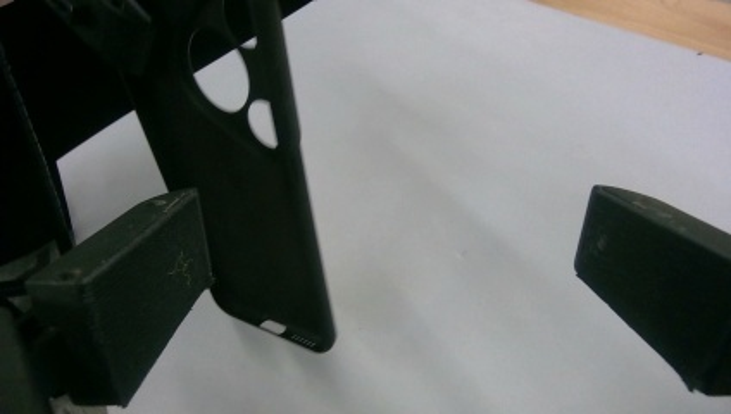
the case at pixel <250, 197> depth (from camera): 0.148 metres.
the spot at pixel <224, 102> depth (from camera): 0.415 metres.
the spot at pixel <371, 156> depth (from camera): 0.314 metres.
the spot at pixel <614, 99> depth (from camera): 0.283 metres.
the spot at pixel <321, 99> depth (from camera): 0.377 metres.
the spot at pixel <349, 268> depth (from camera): 0.260 metres.
